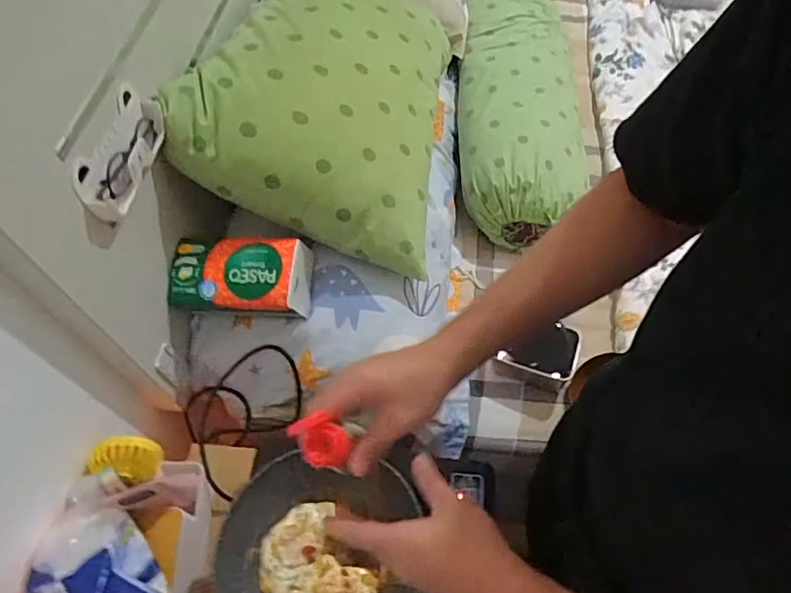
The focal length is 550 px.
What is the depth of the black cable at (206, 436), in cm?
83.7
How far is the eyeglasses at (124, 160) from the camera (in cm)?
64.8
